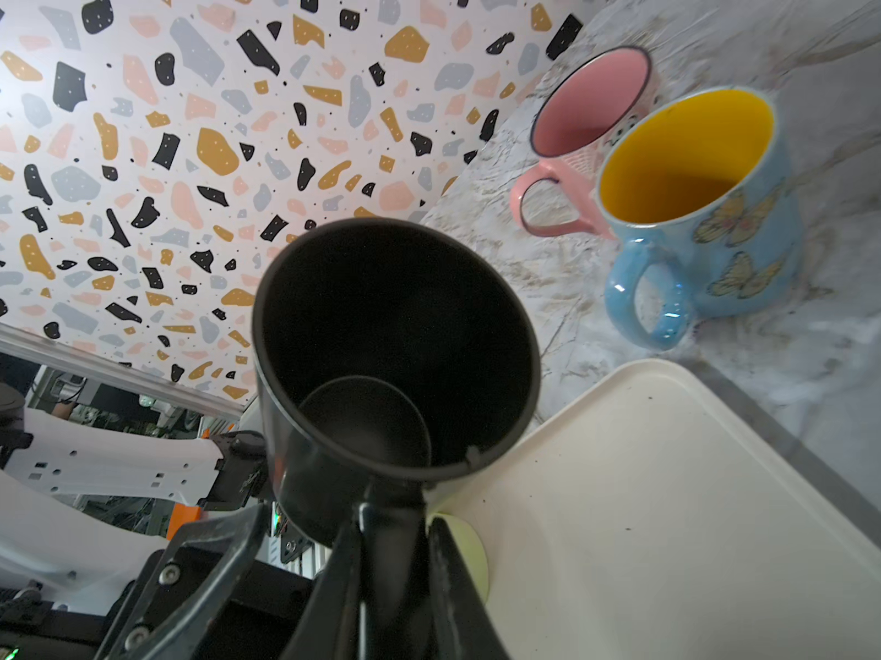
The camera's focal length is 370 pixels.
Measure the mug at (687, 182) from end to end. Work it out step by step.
True span ≈ 13.1 cm
Edge pixels: (672, 103), (714, 316)
Apparent span = √((714 − 672)² + (316 − 103)²) = 217 px
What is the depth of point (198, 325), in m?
0.751
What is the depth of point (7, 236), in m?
0.592
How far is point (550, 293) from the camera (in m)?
0.375
